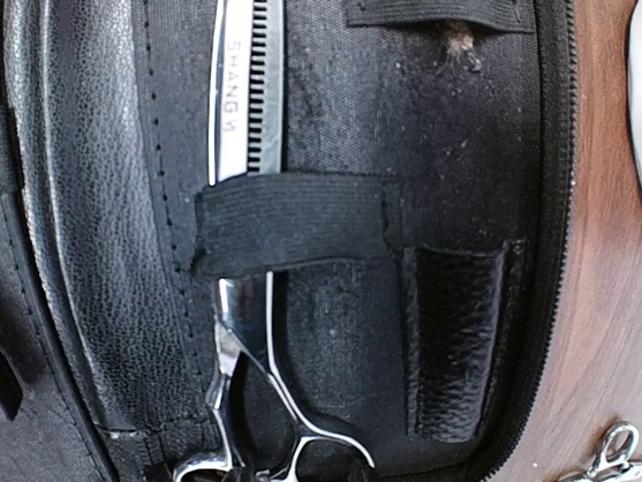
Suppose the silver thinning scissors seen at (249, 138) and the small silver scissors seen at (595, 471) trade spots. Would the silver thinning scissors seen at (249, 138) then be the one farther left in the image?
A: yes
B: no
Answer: B
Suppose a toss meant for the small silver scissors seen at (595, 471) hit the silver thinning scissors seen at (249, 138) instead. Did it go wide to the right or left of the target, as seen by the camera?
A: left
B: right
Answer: A
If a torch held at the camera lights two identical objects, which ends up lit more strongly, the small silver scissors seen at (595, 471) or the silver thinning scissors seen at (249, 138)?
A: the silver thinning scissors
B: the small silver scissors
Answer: A
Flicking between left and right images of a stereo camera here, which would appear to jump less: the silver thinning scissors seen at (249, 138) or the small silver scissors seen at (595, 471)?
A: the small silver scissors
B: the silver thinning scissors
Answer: A
